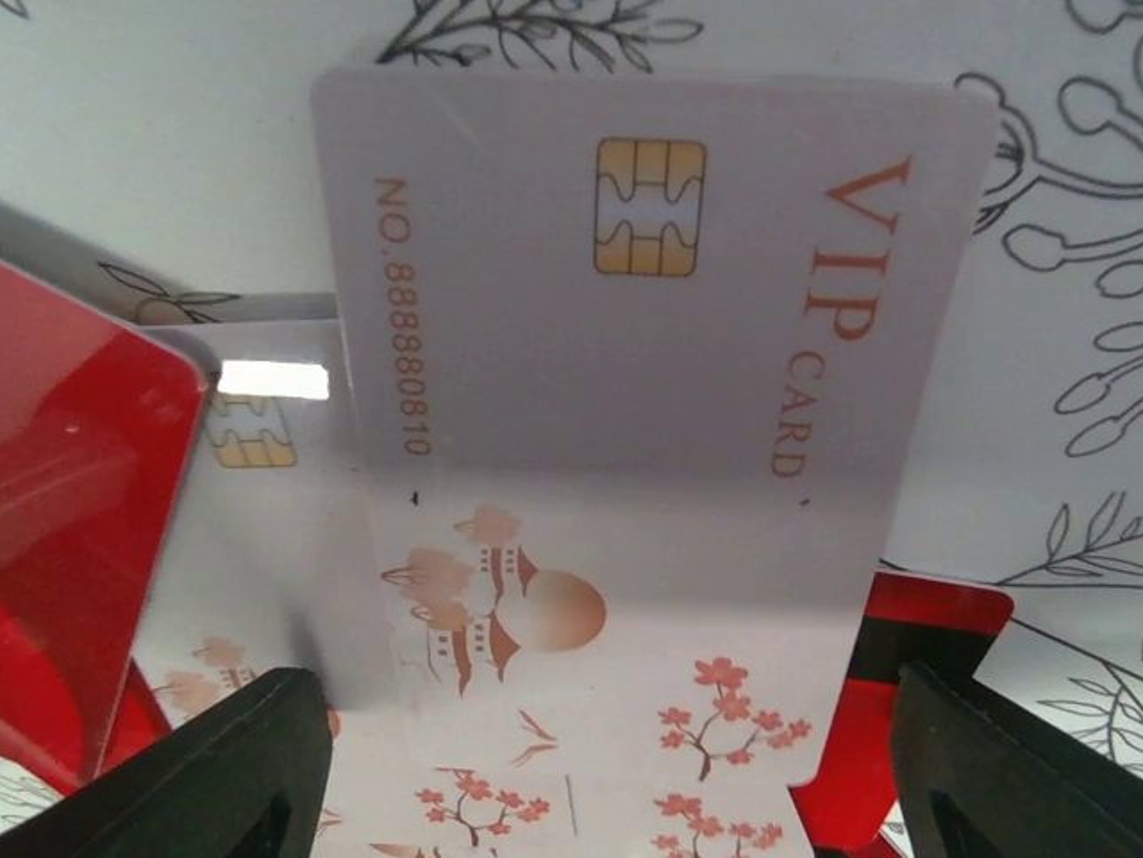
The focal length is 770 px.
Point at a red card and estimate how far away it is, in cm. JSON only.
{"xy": [22, 410], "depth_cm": 8.1}
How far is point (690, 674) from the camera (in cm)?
9.4
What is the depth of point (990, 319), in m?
0.068
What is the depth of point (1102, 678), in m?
0.092
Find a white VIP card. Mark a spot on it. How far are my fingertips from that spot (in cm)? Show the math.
Where the fingertips would meet: pixel (617, 709), depth ≈ 9.5 cm
White VIP card: pixel (647, 254), depth ≈ 6.7 cm
Forward = object depth − fingertip depth = 6.7 − 9.5 = -2.8 cm
Right of the fingertips ≈ 0.2 cm
Down from the fingertips ≈ -5.0 cm
Straight-line distance = √(forward² + right² + down²) = √((-2.8)² + 0.2² + (-5.0)²) = 5.7 cm
